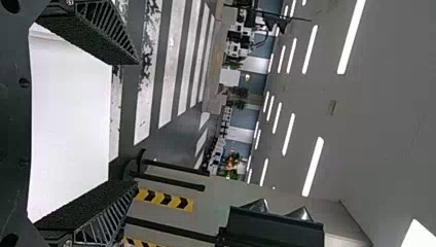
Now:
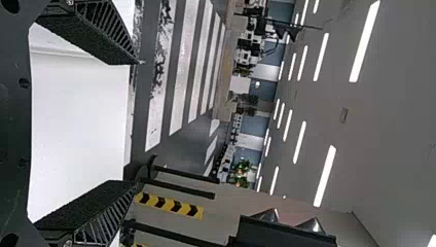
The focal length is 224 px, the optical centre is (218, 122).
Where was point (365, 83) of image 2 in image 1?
[353, 76]
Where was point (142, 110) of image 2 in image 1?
[130, 103]
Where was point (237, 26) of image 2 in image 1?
[226, 17]
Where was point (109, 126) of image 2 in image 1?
[91, 115]
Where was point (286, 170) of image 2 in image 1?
[275, 162]
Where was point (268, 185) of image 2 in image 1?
[258, 177]
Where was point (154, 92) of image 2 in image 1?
[142, 84]
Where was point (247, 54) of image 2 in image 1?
[236, 46]
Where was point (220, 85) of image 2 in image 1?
[210, 78]
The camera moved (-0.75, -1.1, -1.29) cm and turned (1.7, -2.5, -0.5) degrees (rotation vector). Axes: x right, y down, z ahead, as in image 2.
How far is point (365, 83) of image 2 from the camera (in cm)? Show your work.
Match in image 1: (353, 76)
Lens distortion: small
Without the rotation = (353, 76) rotated by (-1.7, 2.5, 0.5) degrees = (366, 83)
Parallax in x = 366 - 365 = 1 px, too small to triangulate
Estimated depth ≈ 333.9 cm
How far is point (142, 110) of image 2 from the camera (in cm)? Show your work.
Match in image 1: (130, 103)
Lens distortion: small
Without the rotation = (130, 103) rotated by (-1.7, 2.5, 0.5) degrees = (141, 109)
Parallax in x = 141 - 142 = -1 px, too small to triangulate
Estimated depth ≈ 232.2 cm
